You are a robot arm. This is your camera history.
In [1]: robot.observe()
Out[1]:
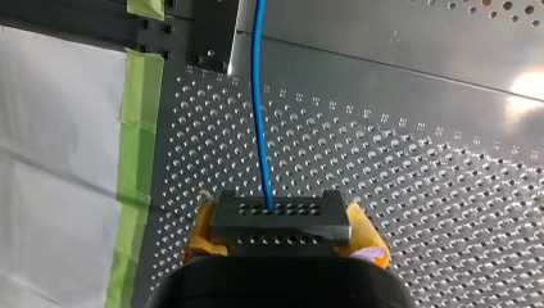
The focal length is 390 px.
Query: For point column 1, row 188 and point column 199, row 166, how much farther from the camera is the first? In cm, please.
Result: 10.3cm.
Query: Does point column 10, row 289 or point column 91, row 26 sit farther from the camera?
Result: Point column 10, row 289.
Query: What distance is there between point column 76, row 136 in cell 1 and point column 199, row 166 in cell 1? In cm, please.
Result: 18.6cm.
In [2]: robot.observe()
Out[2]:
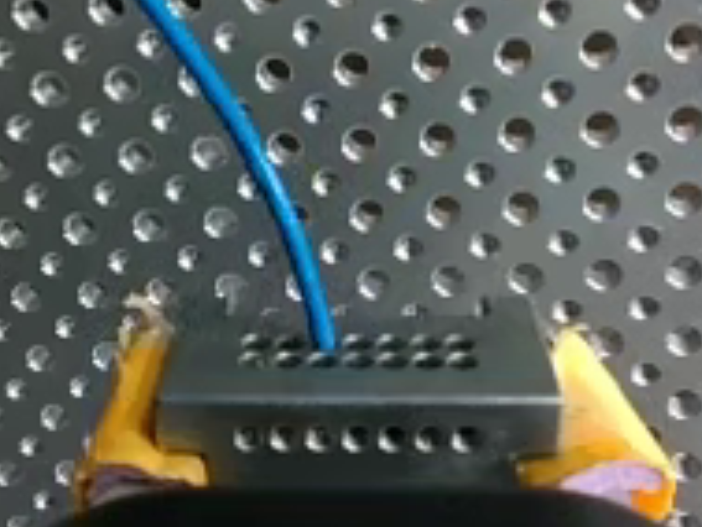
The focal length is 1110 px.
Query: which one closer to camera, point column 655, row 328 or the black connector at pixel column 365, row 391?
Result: The black connector at pixel column 365, row 391.
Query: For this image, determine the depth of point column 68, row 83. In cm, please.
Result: 28.7cm.
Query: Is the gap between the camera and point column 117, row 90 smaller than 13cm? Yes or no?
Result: No.
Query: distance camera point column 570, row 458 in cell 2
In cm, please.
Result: 11.7cm.
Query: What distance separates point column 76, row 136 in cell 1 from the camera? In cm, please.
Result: 54.3cm.
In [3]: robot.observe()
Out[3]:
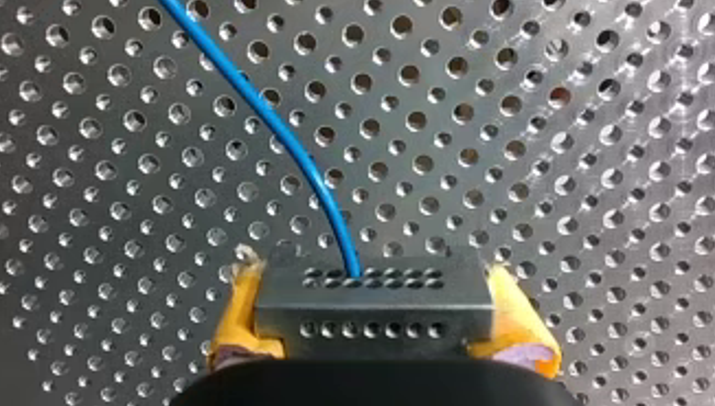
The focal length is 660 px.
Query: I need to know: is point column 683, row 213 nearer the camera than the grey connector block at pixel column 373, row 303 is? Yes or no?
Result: No.
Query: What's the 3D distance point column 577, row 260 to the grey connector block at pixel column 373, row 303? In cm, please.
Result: 21.2cm.
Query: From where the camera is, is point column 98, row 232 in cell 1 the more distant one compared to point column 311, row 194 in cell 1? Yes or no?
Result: Yes.
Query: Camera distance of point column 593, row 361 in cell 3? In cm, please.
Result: 32.9cm.
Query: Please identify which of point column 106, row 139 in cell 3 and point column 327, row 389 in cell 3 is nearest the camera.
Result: Point column 327, row 389 in cell 3.
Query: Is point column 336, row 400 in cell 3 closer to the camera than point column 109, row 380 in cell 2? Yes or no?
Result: Yes.
